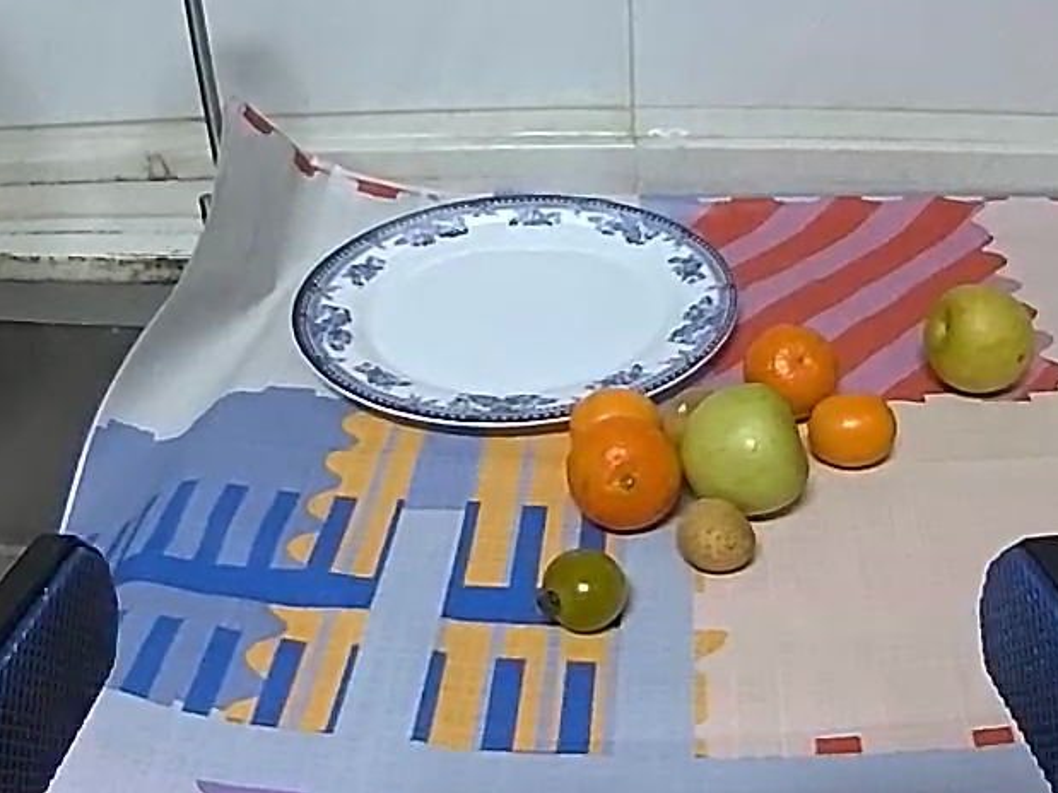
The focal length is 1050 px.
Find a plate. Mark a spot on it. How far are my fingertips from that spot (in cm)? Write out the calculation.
Where the fingertips would meet: at (547, 519), depth ≈ 13.1 cm
Plate: at (479, 313), depth ≈ 52.5 cm
Ahead = object depth - fingertip depth = 52.5 - 13.1 = 39.4 cm
Right of the fingertips ≈ -3.5 cm
Down from the fingertips ≈ -0.1 cm
Distance = √(ahead² + right² + down²) = √(39.4² + (-3.5)² + (-0.1)²) = 39.6 cm
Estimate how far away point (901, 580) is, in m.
0.348
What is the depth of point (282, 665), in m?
0.327
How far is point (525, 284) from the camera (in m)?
0.550
